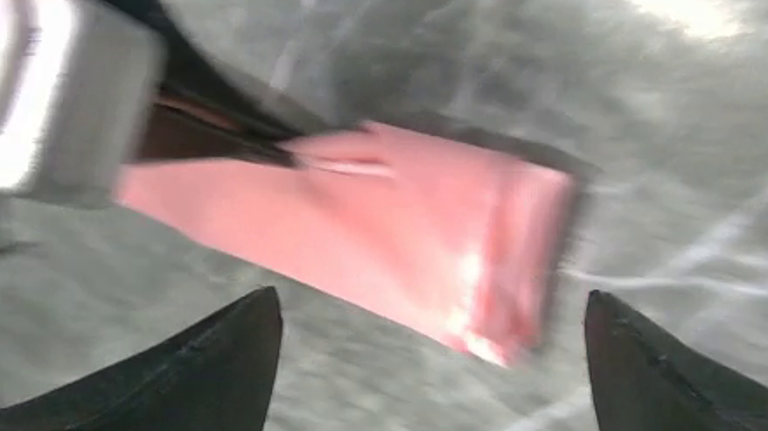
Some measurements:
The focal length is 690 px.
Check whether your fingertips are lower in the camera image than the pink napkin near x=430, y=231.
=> Yes.
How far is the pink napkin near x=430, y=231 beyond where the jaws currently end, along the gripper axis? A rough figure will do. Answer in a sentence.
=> Along where the gripper points, the separation between its tips and the pink napkin near x=430, y=231 is 9 cm.
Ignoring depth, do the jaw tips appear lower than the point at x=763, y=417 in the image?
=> No.
